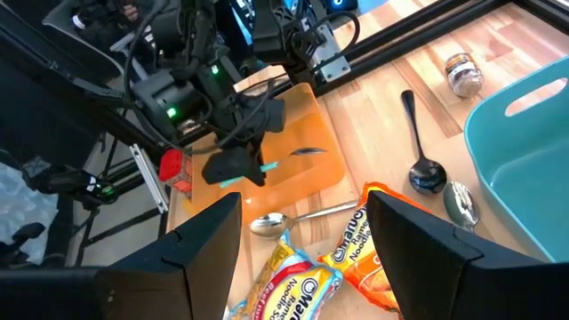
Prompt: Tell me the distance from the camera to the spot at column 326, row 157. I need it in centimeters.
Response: 48.0

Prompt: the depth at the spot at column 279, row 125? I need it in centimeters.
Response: 40.3

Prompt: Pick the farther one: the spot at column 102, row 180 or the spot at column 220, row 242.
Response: spot at column 102, row 180

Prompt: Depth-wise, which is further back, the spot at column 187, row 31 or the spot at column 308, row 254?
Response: spot at column 308, row 254

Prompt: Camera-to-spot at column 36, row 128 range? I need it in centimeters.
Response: 249.6

